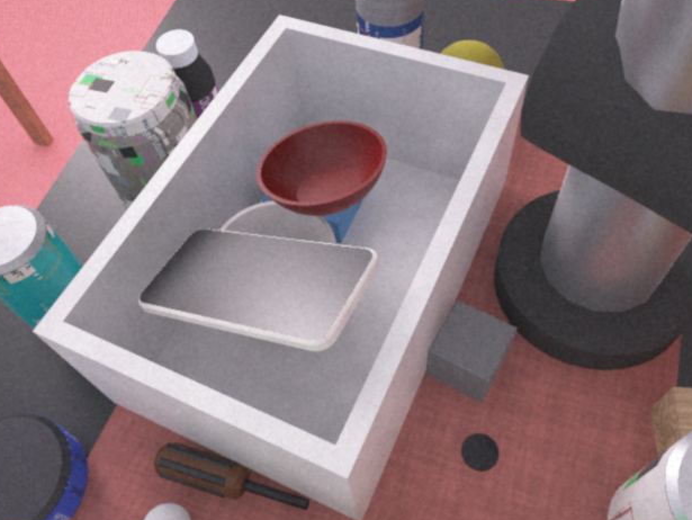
Can you tell how far point [640, 271] is from the camera?
Approx. 38.6 cm
Can you tell how far the jar at [131, 117] is from the camera?
Approx. 44.4 cm
Can you tell how far the block at [469, 350] is from the camera?
Approx. 41.4 cm
